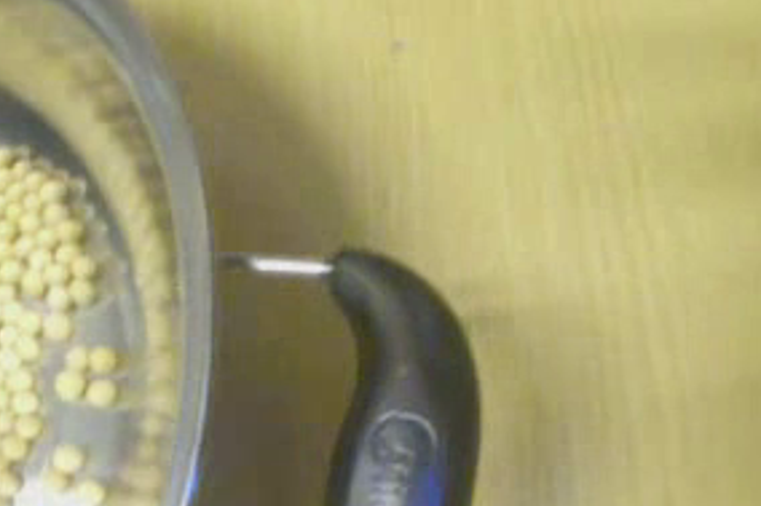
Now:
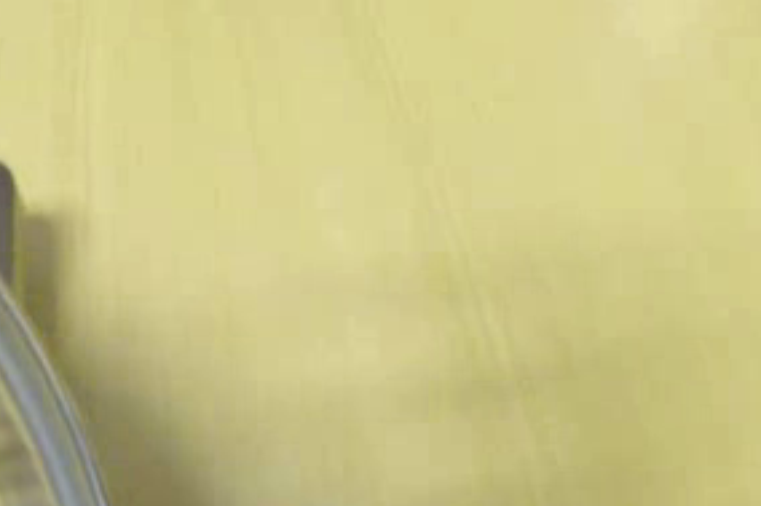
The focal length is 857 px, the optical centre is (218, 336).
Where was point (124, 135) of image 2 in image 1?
out of view
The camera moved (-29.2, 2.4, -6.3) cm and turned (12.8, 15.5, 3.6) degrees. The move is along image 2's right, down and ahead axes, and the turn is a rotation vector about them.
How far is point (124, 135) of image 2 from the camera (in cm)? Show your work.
Same point in image 1: out of view, so can't triangulate
Depth by eye ≈ 35.1 cm
